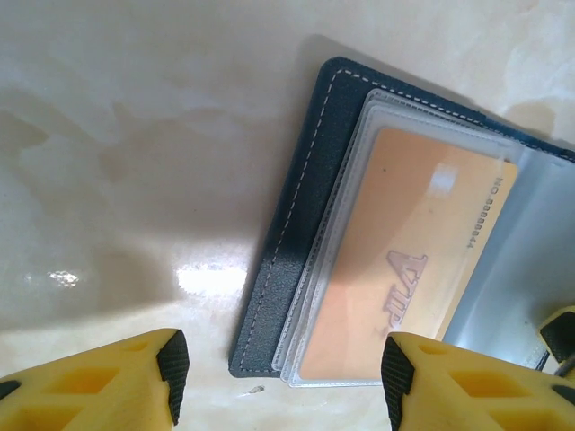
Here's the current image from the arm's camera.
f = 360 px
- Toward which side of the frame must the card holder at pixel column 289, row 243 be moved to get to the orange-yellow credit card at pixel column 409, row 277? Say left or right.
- right
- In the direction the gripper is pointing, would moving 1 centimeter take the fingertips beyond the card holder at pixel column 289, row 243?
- nope
